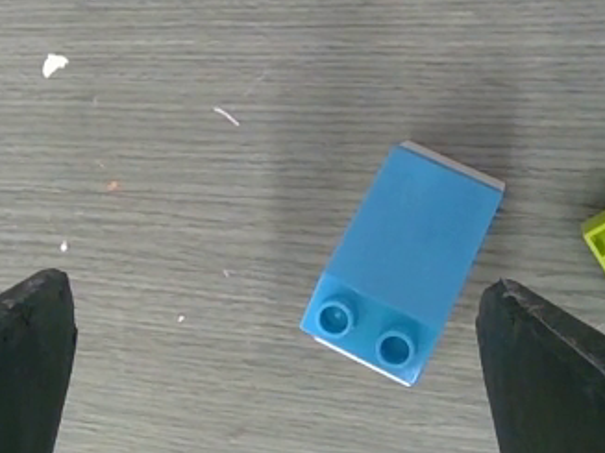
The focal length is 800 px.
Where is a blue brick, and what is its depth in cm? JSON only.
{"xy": [383, 298], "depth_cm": 18.9}
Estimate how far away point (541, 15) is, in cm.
22.7
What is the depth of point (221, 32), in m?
0.254
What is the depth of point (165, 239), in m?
0.269
